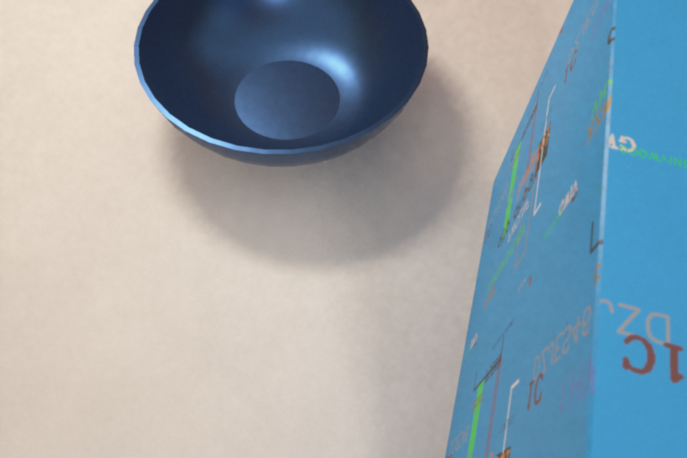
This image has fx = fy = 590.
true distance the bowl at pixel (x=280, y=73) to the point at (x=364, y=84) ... 2.5 inches.
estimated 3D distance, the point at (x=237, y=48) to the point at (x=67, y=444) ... 11.2 inches.
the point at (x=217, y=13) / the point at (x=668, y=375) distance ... 15.1 inches.
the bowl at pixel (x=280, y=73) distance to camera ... 16.9 inches.
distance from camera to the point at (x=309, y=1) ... 17.1 inches.
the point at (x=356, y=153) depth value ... 15.7 inches.
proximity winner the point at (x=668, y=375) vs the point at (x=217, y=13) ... The point at (x=668, y=375).
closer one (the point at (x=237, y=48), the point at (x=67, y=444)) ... The point at (x=67, y=444).
